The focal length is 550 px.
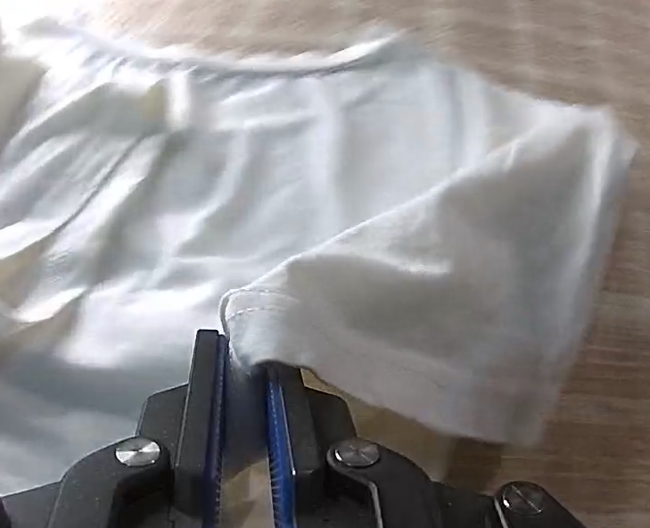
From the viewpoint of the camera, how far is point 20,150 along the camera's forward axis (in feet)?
0.732

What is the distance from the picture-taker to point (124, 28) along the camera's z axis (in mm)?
266

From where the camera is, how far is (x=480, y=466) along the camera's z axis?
0.162m

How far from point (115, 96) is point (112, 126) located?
0.020 metres

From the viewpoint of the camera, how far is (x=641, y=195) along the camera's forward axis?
212 mm

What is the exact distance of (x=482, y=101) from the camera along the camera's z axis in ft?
0.767

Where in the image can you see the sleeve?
[445,288]

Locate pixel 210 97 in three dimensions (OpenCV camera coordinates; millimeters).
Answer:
(-51, -75, 237)

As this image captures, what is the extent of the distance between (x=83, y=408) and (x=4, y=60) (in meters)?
0.182

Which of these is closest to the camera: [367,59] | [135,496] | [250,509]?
[135,496]

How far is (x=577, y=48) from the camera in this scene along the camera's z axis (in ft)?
0.850

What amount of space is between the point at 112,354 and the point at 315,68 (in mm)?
157

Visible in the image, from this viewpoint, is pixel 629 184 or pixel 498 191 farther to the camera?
pixel 629 184

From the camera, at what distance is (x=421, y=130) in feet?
0.744

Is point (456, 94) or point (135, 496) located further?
point (456, 94)

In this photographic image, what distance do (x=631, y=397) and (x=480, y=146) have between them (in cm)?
11.6

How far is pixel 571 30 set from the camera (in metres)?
0.267

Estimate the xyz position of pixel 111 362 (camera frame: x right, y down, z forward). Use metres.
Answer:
(-0.068, 0.033, 0.168)
